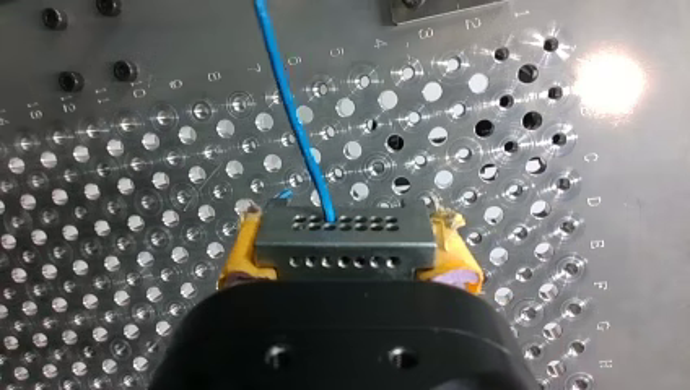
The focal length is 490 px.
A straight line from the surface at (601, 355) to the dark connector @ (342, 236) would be 7.2 inches long.
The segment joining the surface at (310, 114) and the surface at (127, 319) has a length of 6.1 inches.
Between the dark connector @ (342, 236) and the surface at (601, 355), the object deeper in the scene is the surface at (601, 355).
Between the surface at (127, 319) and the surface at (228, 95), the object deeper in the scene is the surface at (127, 319).
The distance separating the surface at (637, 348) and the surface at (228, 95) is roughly 9.0 inches.
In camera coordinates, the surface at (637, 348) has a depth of 9.1 inches.
